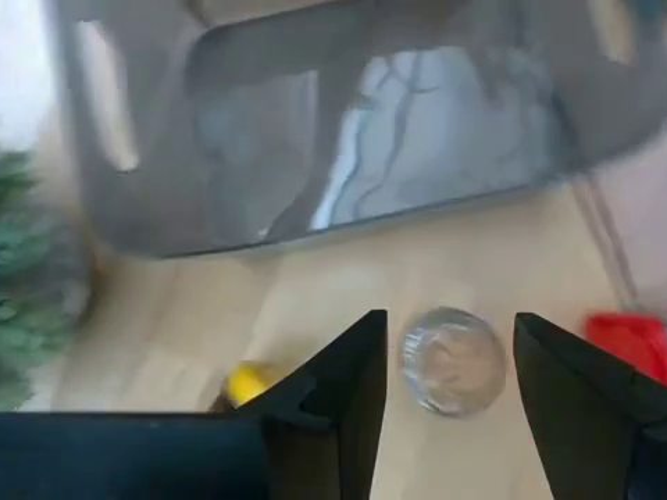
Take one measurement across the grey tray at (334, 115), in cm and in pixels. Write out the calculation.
Physical size ~ 29.9 cm
Edges: (67, 128), (657, 128)
Size in pixels = 657 - 67 = 590 px
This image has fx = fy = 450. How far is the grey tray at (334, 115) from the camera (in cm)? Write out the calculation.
Distance = focal length * physical size / size in pixels = 450 * 29.9 / 590 = 22.8 cm
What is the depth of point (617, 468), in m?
0.063
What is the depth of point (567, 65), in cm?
22.9
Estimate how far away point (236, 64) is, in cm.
23.1
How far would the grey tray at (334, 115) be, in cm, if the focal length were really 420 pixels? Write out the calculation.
Distance = focal length * physical size / size in pixels = 420 * 29.9 / 590 = 21.3 cm
